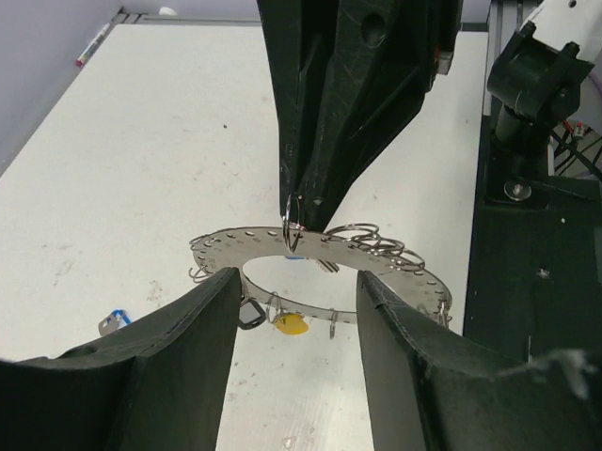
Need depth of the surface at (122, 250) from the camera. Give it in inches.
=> 21.0 inches
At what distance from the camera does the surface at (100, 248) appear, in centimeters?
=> 54.1 centimeters
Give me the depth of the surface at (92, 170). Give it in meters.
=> 0.620 meters
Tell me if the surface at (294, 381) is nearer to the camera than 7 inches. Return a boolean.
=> false
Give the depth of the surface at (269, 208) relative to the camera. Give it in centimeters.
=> 52.8 centimeters
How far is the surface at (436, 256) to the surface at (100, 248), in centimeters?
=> 42.7 centimeters
